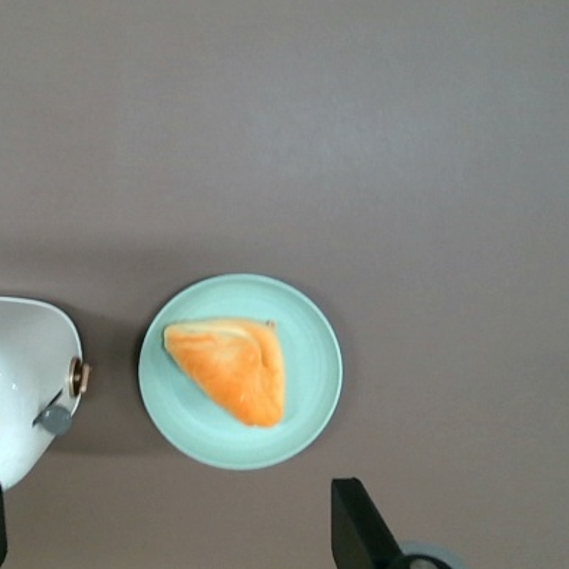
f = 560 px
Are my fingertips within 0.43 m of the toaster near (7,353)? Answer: Yep
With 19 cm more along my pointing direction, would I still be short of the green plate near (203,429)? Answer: Yep
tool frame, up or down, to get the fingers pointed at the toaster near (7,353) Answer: Down
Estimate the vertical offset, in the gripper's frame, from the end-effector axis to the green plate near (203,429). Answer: 0.148 m down
